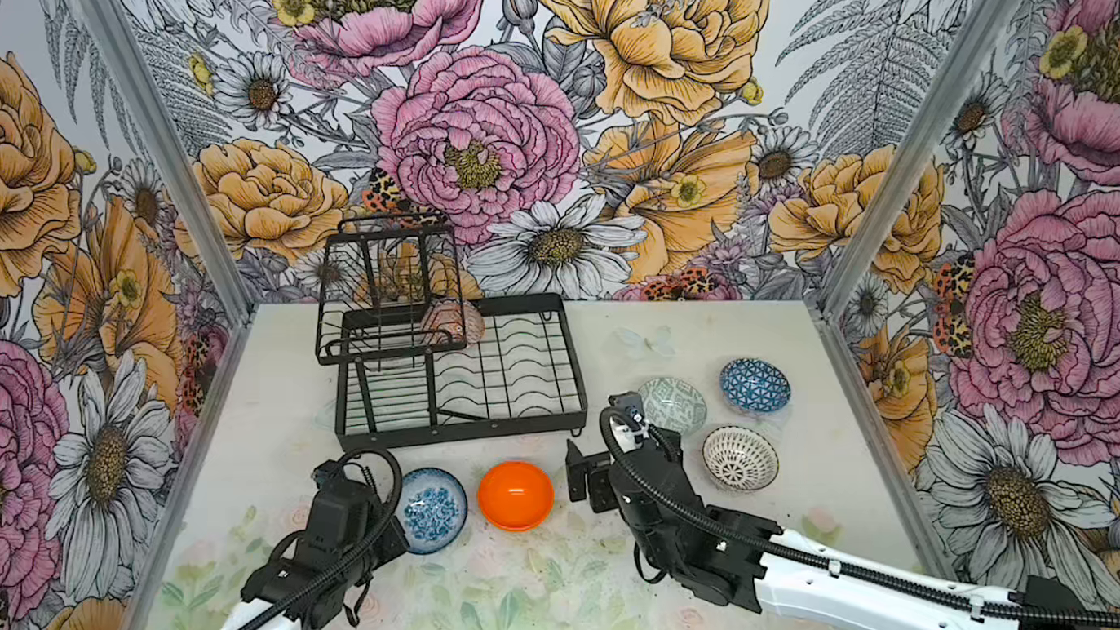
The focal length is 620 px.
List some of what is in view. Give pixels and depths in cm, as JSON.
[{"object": "dark blue patterned bowl", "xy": [755, 386], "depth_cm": 109.0}]
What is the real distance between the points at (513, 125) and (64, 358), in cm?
71.0
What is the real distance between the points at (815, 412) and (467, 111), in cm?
77.2
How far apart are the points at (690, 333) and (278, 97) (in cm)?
83.4
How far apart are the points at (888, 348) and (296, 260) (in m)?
1.10
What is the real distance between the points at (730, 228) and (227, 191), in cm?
89.8
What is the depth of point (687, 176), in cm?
106.1
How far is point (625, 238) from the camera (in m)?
1.16
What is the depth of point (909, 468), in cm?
104.9
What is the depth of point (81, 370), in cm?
81.6
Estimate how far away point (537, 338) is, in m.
1.16
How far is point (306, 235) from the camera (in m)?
1.15
